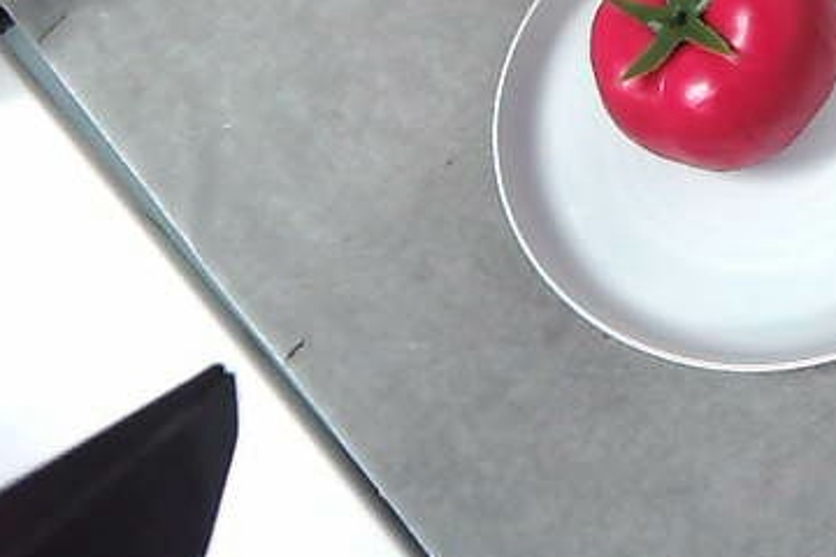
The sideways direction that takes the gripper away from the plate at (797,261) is left.
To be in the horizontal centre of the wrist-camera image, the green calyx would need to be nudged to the left.
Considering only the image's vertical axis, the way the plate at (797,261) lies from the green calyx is down.
